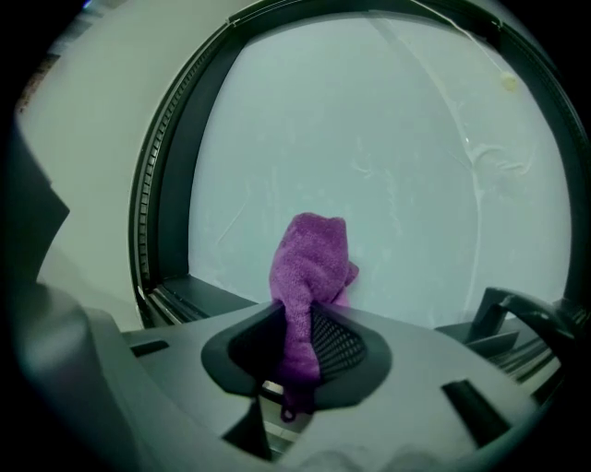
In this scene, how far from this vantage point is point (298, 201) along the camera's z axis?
0.14m

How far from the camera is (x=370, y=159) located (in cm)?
11.6

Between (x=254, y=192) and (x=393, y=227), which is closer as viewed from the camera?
(x=393, y=227)

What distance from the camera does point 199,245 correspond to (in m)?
0.20

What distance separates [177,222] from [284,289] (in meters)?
0.23

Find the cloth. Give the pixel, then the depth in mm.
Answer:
(308, 268), 105 mm

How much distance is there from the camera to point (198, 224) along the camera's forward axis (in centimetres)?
20.5

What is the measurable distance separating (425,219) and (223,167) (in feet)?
0.84

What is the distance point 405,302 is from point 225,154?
295 millimetres

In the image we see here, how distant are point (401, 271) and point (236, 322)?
0.14 meters

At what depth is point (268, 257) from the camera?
0.16 m

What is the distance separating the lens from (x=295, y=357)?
9.5cm

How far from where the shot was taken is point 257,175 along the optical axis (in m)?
0.16

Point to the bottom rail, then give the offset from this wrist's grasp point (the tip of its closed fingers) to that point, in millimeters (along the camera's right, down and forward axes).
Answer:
(199, 295), offset (-125, 31, 53)

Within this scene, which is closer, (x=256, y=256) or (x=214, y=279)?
(x=256, y=256)

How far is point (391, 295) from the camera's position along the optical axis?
4.38 inches

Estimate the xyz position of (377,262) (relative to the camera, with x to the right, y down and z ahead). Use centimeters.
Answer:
(7.4, 2.6, 11.7)

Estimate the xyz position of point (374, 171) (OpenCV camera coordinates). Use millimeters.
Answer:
(74, -60, 116)

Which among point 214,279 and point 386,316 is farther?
point 214,279
